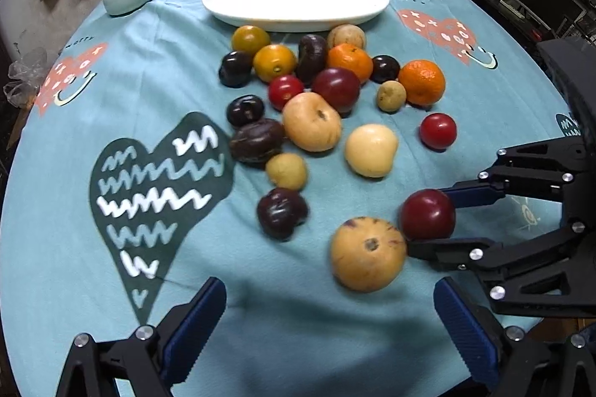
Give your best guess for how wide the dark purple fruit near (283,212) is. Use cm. 3.3
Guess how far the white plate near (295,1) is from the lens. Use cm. 28.0
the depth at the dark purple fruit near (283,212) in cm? 15.2
